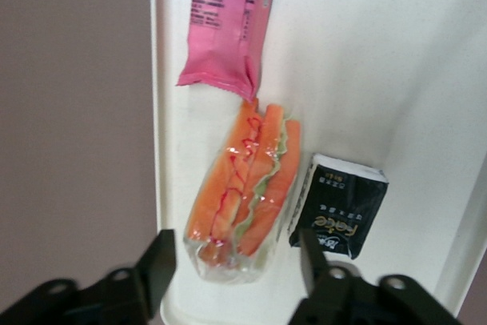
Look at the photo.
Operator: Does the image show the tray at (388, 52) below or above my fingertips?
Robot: above
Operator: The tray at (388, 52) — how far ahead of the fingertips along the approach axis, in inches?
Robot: roughly 2.7 inches
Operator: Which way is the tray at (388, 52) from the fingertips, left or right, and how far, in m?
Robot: right: 0.097 meters
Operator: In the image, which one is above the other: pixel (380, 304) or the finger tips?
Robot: the finger tips
